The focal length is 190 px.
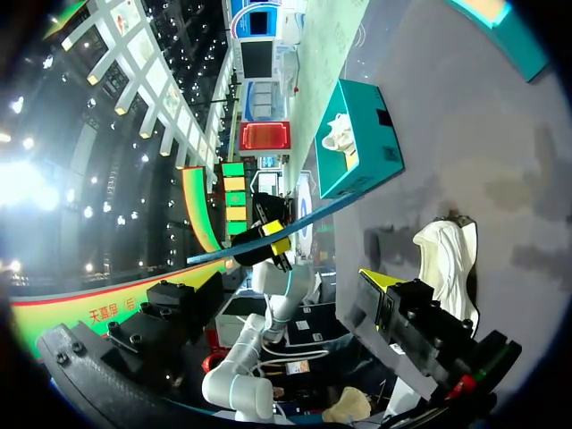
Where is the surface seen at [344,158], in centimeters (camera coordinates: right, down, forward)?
(24.5, -21.2, 81.3)

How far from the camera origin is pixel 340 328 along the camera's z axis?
1.965m

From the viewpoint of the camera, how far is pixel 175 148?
6425mm

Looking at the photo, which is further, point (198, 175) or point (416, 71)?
point (198, 175)

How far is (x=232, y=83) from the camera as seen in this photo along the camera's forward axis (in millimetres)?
8165

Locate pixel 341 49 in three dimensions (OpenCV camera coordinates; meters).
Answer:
(0.815, -2.460, 2.154)

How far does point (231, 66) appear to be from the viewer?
781.3 cm

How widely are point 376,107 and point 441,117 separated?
0.223 m

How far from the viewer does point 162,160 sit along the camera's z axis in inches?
229.45

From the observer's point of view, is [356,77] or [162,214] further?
[162,214]

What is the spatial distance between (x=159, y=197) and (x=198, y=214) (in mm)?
1882

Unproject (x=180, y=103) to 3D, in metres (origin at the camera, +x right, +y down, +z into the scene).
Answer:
(-4.593, -4.281, 6.104)

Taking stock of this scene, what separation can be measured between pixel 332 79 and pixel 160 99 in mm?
6159

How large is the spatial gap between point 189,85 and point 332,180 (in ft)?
29.973

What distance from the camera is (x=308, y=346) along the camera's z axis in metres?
1.669

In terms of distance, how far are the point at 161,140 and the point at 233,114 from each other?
12.991ft

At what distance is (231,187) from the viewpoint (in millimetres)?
8067

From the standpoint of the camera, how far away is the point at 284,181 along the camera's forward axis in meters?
8.165

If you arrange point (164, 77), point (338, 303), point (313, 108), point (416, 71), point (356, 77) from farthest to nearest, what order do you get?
point (164, 77) > point (313, 108) > point (338, 303) > point (356, 77) > point (416, 71)

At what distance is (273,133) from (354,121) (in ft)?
25.316

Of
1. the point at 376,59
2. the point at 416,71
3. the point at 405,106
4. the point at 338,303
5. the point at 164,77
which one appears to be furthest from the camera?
the point at 164,77

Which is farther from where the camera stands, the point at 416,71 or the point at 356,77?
the point at 356,77

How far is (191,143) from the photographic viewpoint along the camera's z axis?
7.341 m
